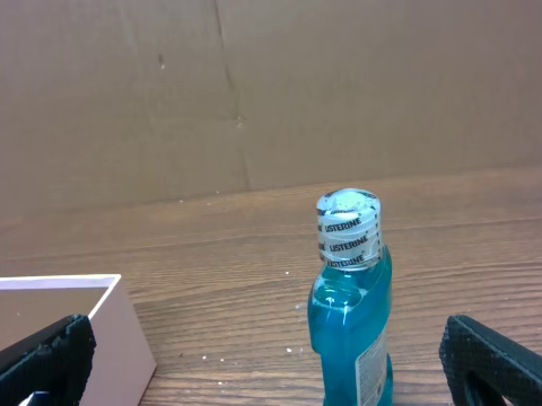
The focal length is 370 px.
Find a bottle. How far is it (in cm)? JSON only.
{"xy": [349, 300], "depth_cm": 17.5}
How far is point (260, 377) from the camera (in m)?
0.30
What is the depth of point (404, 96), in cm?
54.8
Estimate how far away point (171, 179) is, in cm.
64.7
